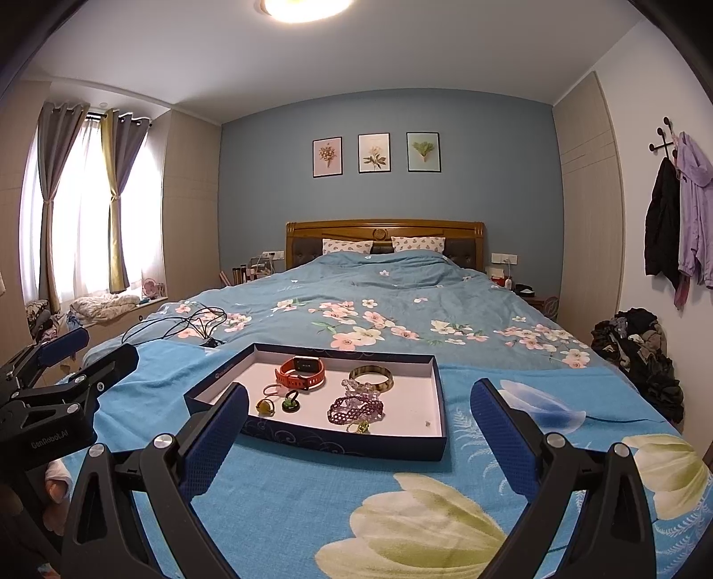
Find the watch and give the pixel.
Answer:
(302, 373)

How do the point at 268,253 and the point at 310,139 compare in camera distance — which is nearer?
the point at 310,139

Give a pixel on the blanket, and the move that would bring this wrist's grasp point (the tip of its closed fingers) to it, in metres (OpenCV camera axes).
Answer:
[276, 503], offset (-0.068, 0.125, 0.047)

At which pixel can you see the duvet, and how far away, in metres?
[401,303], 1.138 metres

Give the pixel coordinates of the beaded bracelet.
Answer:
(355, 410)

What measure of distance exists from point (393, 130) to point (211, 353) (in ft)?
8.038

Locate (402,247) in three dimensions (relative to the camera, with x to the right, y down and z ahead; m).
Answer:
(0.356, -0.494, 2.157)

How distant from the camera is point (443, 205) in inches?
86.52

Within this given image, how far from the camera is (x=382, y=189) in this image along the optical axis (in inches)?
89.71

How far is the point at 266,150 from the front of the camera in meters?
2.406

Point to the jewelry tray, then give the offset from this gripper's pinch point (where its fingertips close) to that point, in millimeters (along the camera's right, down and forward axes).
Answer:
(439, 397), offset (95, 68, 173)

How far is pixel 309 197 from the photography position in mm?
2443

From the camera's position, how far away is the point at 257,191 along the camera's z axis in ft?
8.346

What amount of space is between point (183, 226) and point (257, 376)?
102.38 inches

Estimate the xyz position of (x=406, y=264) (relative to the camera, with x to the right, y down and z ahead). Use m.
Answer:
(0.352, -0.321, 1.952)

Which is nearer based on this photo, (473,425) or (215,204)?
(473,425)

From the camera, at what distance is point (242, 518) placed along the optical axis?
0.511ft

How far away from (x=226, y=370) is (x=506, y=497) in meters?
0.379

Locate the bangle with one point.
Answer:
(371, 377)

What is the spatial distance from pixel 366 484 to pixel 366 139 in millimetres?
2621

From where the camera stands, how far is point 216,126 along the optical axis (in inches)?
91.94

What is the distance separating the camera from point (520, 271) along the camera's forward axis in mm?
2175

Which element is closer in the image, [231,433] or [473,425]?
[231,433]
